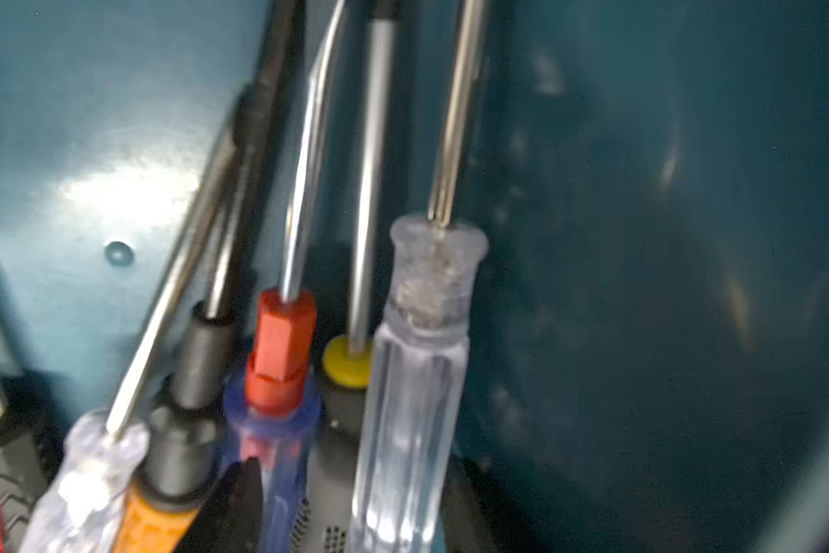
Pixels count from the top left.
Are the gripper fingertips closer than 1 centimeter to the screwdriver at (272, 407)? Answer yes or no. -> No
